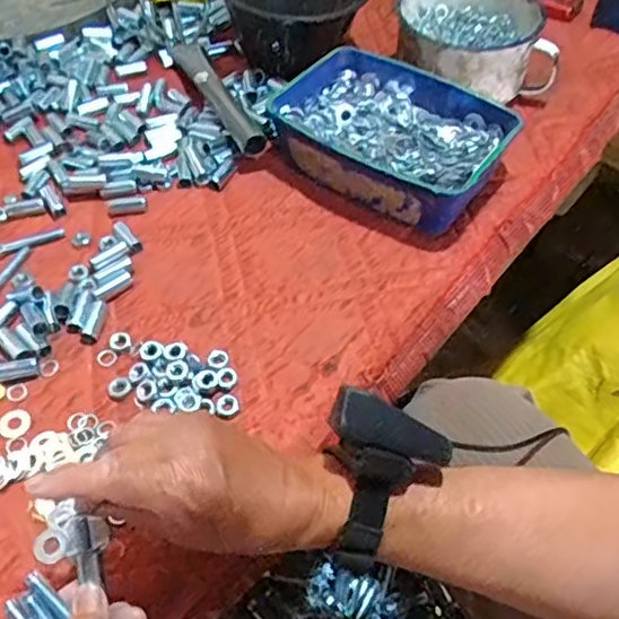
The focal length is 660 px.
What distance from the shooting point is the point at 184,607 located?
1.386 feet

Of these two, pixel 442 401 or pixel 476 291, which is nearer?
pixel 442 401

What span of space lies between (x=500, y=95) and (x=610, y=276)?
0.368 metres

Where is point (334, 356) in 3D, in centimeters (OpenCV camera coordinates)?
(1.9, 3.6, 50.2)

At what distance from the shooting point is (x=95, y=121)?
2.167ft

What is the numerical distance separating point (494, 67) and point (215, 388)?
41.7 centimetres

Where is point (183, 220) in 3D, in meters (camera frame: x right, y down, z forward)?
(-0.114, -0.081, 0.595)

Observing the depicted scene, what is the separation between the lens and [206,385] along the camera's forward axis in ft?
1.579

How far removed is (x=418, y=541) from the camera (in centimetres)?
38.0

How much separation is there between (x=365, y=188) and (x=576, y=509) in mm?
313

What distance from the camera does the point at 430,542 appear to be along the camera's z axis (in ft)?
1.245

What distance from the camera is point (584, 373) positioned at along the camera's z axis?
0.825 m

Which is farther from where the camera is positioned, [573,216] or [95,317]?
[573,216]

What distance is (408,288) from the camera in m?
0.541

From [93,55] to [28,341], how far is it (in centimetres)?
38.4

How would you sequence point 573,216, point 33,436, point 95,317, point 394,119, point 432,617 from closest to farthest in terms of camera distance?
1. point 33,436
2. point 95,317
3. point 432,617
4. point 394,119
5. point 573,216

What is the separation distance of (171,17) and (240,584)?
2.065ft

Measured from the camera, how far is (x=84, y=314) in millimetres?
520

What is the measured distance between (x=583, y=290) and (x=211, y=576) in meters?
0.702

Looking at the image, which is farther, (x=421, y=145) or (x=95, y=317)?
(x=421, y=145)

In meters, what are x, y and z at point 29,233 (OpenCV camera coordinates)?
(-0.248, -0.068, 0.581)

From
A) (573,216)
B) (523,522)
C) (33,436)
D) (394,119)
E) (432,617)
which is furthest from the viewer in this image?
(573,216)

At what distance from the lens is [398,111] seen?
0.653 meters
